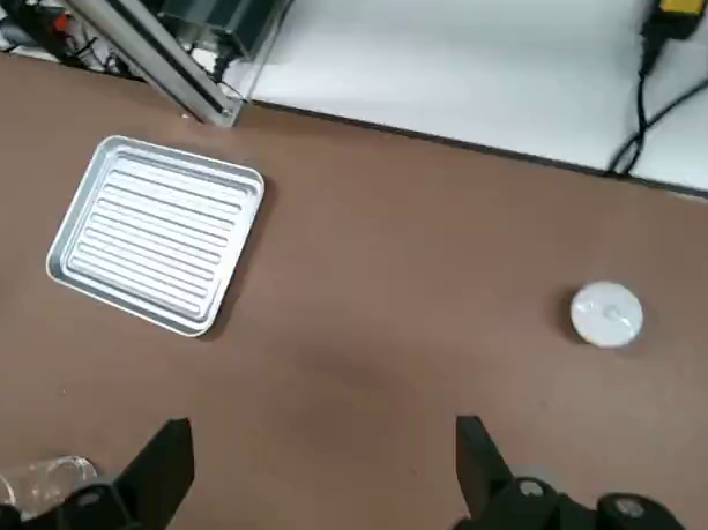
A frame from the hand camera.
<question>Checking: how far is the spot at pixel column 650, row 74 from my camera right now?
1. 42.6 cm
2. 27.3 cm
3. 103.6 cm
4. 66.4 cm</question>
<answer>1. 42.6 cm</answer>
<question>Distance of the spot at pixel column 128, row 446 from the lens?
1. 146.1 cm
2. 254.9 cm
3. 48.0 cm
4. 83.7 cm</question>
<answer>3. 48.0 cm</answer>
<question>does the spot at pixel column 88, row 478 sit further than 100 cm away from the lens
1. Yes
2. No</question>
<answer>2. No</answer>
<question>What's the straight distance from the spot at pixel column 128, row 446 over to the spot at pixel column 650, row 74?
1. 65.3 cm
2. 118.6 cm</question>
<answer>1. 65.3 cm</answer>
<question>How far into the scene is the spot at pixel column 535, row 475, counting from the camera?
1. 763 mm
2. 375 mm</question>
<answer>2. 375 mm</answer>
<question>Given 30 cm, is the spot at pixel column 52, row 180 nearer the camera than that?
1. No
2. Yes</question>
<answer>1. No</answer>
